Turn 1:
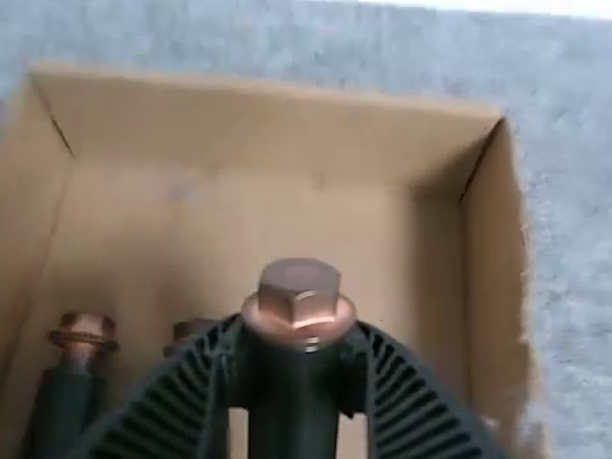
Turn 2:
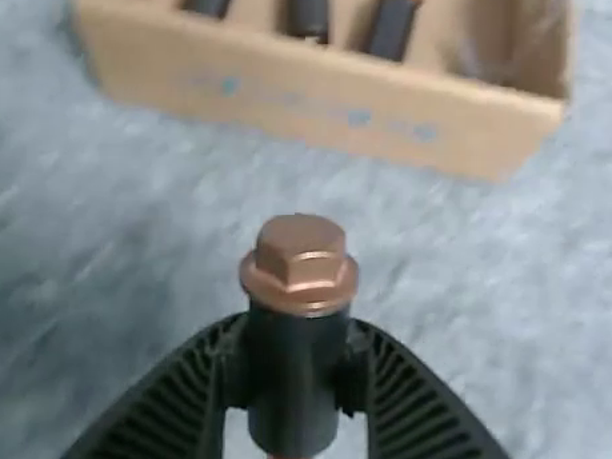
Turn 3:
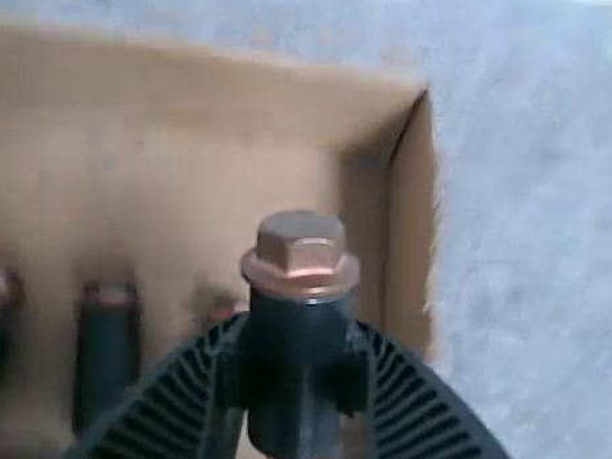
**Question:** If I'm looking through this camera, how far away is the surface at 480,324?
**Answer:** 21.7 cm.

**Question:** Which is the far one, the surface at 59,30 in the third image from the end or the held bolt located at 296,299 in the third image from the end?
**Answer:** The surface at 59,30 in the third image from the end.

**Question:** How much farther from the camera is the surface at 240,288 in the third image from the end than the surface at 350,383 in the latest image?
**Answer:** 10.3 cm.

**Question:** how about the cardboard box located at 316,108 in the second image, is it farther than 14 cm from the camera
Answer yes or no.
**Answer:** Yes.

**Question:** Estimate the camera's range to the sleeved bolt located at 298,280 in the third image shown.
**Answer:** 10.7 cm.

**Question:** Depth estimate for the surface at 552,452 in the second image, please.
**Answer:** 19.3 cm.

